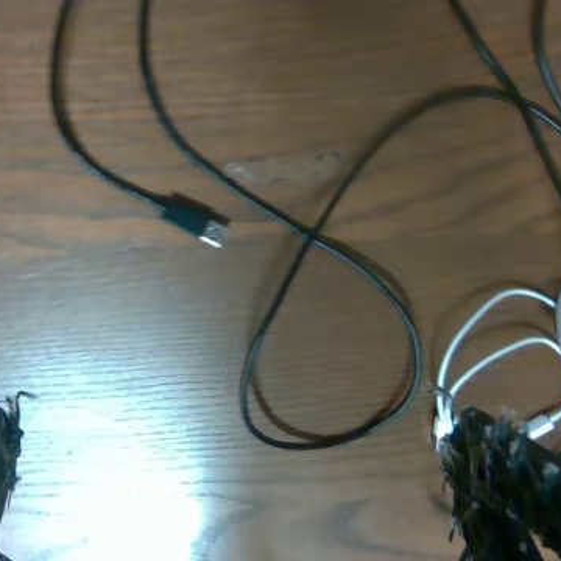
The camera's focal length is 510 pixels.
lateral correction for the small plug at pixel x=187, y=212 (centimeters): 2.2 to the left
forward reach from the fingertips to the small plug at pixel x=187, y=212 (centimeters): 22.1
